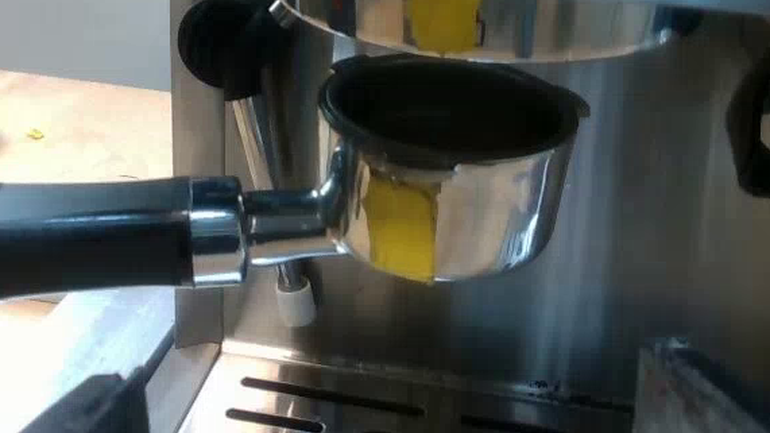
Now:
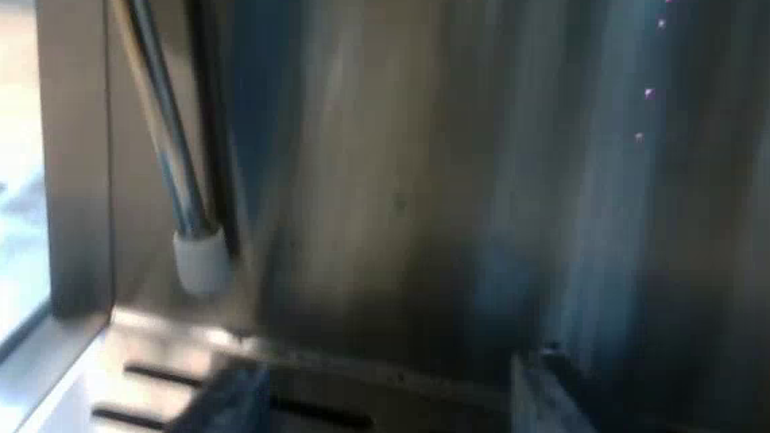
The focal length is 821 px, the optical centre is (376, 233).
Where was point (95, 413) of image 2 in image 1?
[229, 416]
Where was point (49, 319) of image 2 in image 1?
[174, 349]
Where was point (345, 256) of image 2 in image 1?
[396, 295]
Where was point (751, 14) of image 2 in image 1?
[663, 130]
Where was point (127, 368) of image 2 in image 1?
[244, 384]
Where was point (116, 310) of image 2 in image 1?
[225, 342]
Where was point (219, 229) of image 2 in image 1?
[307, 283]
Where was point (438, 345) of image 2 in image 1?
[464, 354]
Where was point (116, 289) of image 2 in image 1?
[224, 326]
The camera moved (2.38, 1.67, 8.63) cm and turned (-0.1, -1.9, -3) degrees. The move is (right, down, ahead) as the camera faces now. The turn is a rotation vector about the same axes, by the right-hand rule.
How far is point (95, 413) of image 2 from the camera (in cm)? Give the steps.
Same point in image 1: (229, 416)
Lens distortion: small
Corrected for the turn = (229, 416) rotated by (0.1, 1.9, 3) degrees = (248, 406)
Parallax in x = 248 − 95 = 153 px
Pixels from centre = 248 − 376 = -128 px
Depth = (focal length × move right − pixels from centre × move ahead) ÷ parallax = (821 × 2.38 − (-128) × 8.63) ÷ 153 = (1953.98 − (-1104.64)) ÷ 153 = 3058.62 ÷ 153 = 20.0 cm
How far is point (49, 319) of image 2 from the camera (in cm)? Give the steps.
Same point in image 1: (174, 349)
Lens distortion: small
Corrected for the turn = (174, 349) rotated by (0.1, 1.9, 3) degrees = (197, 337)
Parallax in x = 197 − 49 = 148 px
Pixels from centre = 197 − 376 = -179 px
Depth = (focal length × move right − pixels from centre × move ahead) ÷ parallax = (821 × 2.38 − (-179) × 8.63) ÷ 148 = (1953.98 − (-1544.77)) ÷ 148 = 3498.75 ÷ 148 = 23.6 cm
